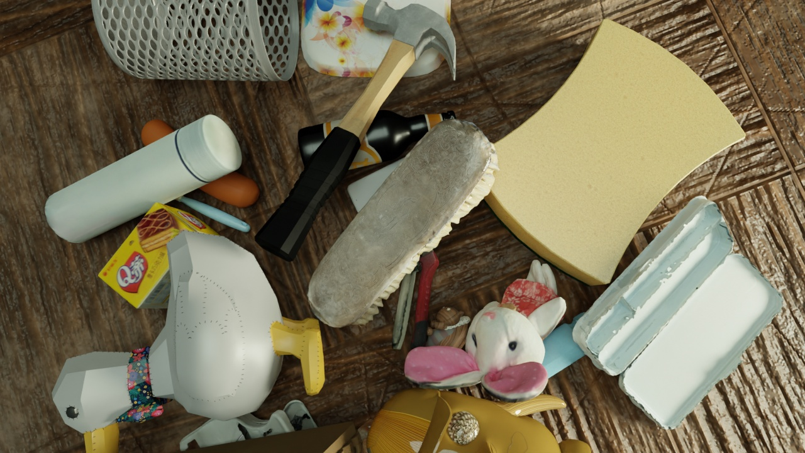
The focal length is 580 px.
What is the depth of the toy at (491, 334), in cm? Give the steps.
Opposite edges: (408, 380), (553, 274)
True size across the line of sight ≈ 18.5 cm
Size in pixels = √((553 - 408)² + (380 - 274)²) = 180 px
Distance = focal length × true size / size in pixels = 580 × 18.5 / 180 = 59.6 cm
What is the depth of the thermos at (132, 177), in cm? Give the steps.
Opposite edges: (51, 228), (236, 136)
True size across the line of sight ≈ 23.3 cm
Size in pixels = √((236 - 51)² + (228 - 136)²) = 207 px
Distance = focal length × true size / size in pixels = 580 × 23.3 / 207 = 65.3 cm
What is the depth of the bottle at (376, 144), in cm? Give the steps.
Opposite edges: (299, 150), (455, 117)
True size across the line of sight ≈ 18.6 cm
Size in pixels = √((455 - 299)² + (150 - 117)²) = 159 px
Distance = focal length × true size / size in pixels = 580 × 18.6 / 159 = 67.8 cm
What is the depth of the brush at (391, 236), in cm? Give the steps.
Opposite edges: (484, 133), (316, 316)
True size across the line of sight ≈ 26.7 cm
Size in pixels = √((484 - 316)² + (316 - 133)²) = 248 px
Distance = focal length × true size / size in pixels = 580 × 26.7 / 248 = 62.4 cm
